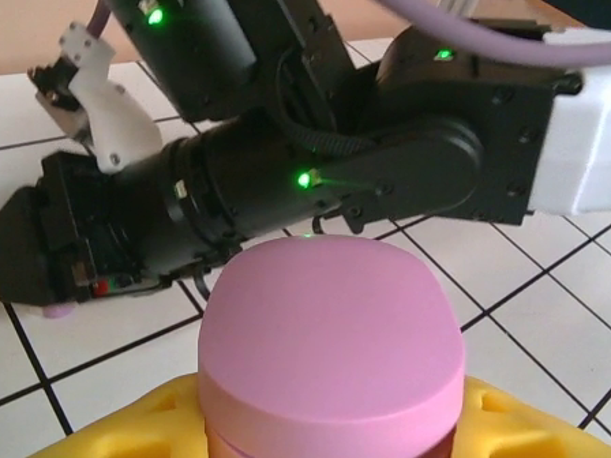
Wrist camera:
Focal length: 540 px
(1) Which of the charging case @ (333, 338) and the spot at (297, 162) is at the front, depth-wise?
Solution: The charging case @ (333, 338).
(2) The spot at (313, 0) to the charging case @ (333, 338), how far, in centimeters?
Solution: 17.6 centimeters.
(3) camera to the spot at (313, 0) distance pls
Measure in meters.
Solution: 0.214 meters.
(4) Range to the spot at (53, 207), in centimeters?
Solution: 23.6 centimeters.
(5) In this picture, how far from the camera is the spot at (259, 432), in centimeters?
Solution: 6.7 centimeters.
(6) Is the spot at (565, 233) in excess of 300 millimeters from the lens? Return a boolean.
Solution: True
